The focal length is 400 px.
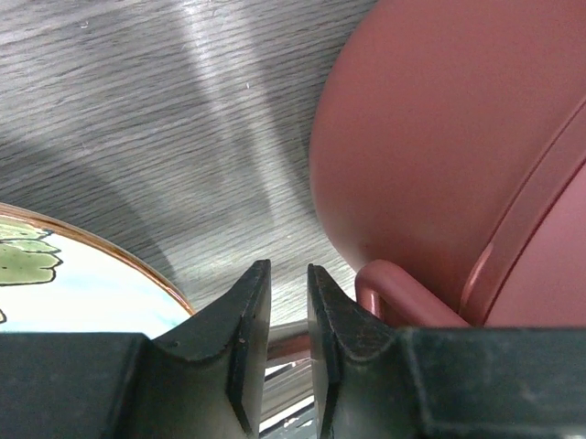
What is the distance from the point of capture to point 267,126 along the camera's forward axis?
15.0 centimetres

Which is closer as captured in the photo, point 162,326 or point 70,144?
point 70,144

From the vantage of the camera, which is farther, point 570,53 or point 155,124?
point 155,124

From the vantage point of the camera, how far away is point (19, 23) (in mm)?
102

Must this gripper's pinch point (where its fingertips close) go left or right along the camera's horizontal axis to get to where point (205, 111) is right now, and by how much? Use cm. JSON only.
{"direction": "left", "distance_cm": 2.8}

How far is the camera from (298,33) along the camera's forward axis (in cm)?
13.6

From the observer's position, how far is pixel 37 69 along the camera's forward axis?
0.356ft

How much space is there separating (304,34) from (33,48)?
83 millimetres

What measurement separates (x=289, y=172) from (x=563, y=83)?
0.10 metres

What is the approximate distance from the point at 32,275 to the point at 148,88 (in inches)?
2.73

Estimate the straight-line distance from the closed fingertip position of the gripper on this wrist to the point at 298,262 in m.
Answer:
0.05

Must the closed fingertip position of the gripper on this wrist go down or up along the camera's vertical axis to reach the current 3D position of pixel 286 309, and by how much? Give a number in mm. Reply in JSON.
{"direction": "down", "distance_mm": 30}

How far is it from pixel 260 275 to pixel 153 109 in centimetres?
6.4

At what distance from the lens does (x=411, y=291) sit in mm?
92

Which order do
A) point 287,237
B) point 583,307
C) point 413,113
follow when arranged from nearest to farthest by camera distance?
point 583,307, point 413,113, point 287,237

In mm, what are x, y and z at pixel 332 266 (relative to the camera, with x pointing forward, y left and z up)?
(211, -21, -25)

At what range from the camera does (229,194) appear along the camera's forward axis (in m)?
0.16

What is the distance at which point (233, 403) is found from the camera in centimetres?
6.0

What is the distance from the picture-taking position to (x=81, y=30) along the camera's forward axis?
0.11 meters

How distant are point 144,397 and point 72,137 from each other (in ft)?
0.36

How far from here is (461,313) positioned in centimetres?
8.8

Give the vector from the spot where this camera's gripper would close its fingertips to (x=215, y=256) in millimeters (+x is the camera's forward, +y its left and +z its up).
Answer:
(22, 32, 3)

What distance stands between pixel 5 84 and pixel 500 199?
128mm

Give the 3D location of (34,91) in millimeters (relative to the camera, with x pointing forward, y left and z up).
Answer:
(111, 73, 36)

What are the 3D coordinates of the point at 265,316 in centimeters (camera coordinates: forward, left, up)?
(11.6, 0.8, -2.9)

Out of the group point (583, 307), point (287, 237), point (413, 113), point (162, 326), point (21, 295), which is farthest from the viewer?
point (287, 237)

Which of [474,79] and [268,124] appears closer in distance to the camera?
[474,79]
